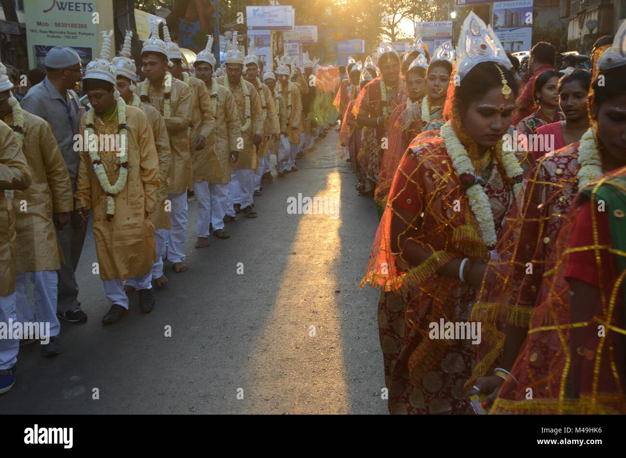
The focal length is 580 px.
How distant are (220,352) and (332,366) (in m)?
0.88

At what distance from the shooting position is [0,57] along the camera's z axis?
40.3 feet

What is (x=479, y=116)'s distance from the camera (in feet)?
7.74

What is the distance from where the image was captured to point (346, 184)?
11.6 meters

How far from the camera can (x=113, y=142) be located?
4773 mm

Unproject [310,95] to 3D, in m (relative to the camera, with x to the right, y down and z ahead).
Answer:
(-0.06, -3.80, 16.55)

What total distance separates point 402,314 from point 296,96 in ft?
40.1

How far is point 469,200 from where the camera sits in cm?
241

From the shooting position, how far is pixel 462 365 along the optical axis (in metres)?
2.54

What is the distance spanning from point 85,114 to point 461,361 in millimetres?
3709

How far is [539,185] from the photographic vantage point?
180 cm

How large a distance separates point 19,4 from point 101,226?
1694 cm

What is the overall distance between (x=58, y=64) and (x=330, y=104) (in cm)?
1851

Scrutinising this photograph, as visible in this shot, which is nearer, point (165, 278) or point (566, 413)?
point (566, 413)

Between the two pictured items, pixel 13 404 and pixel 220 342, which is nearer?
pixel 13 404

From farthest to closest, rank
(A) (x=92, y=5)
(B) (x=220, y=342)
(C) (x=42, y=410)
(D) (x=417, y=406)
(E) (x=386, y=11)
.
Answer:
(E) (x=386, y=11), (A) (x=92, y=5), (B) (x=220, y=342), (C) (x=42, y=410), (D) (x=417, y=406)

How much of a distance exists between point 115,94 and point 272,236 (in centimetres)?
336

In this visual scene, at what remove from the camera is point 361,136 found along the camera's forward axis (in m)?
10.9

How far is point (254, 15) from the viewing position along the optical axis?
26.2 metres

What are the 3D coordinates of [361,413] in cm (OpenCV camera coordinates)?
(29, 110, 346)

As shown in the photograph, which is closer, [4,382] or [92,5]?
[4,382]

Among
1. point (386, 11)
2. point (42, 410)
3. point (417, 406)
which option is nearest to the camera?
point (417, 406)

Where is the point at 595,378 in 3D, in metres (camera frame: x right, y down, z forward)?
(0.61, 0.32, 1.25)
